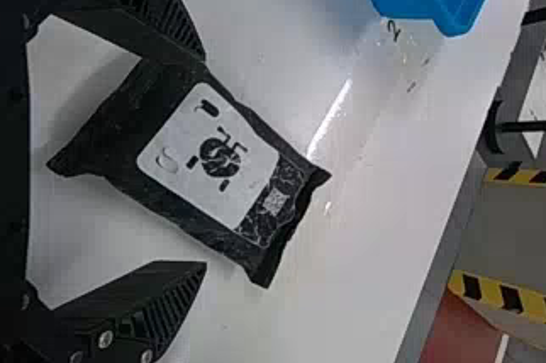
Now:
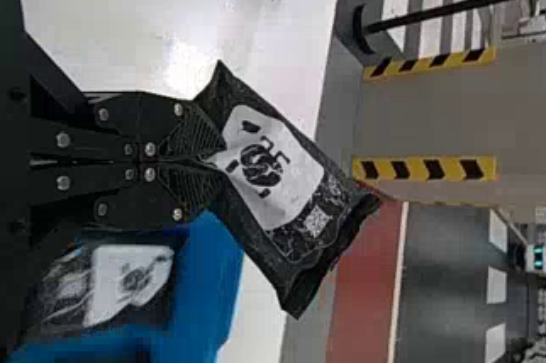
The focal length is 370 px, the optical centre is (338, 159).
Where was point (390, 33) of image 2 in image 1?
[525, 136]
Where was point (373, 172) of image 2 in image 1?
[476, 291]
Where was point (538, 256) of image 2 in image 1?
out of view
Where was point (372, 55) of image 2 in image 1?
[499, 155]
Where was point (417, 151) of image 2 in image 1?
[536, 283]
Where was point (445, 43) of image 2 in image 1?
out of view
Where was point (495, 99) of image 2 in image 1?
out of view
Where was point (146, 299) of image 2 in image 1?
out of view
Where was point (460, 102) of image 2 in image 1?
out of view
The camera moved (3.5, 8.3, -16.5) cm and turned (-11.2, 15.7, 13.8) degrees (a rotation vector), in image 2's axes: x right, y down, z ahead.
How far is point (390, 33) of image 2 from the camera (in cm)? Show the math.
Match in image 1: (525, 136)
Lens distortion: small
Corrected for the turn = (525, 136) rotated by (11.2, -15.7, -13.8) degrees = (398, 37)
Disparity in x = 398 - 390 = 8 px, too small to triangulate
Depth by eye ≈ 273.8 cm
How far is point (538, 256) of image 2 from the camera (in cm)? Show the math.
Match in image 1: out of view, so can't triangulate
Depth by eye ≈ 821.6 cm
